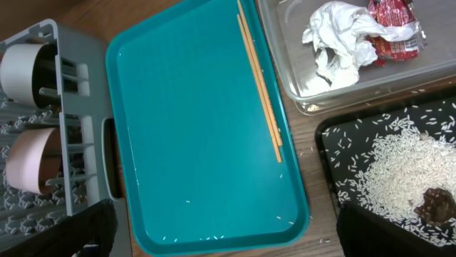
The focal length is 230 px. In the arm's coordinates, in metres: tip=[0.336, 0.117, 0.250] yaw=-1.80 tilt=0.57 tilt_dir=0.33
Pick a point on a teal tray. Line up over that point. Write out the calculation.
Teal tray: at (217, 200)
Going straight down, the gripper lands at: (284, 159)
Gap right in the image ≈ -0.104 m
Gap up in the image ≈ -0.069 m
Image right, in the arm's axes = (cos(yaw), sin(yaw)) = (cos(-1.80), sin(-1.80)) = (-0.227, -0.974)
Image up, in the arm's axes = (-sin(yaw), cos(yaw)) = (0.974, -0.227)
Move = gap right × image right + gap up × image up = -0.104 × (-0.227, -0.974) + (-0.069) × (0.974, -0.227) = (-0.044, 0.117) m
Target = tip + move = (0.336, 0.117) + (-0.044, 0.117) = (0.292, 0.234) m
Distance to move = √((-0.044)² + 0.117²) = 0.125 m
Lined up to begin with (within 0.02 m)? 0.125 ≥ 0.02, so no
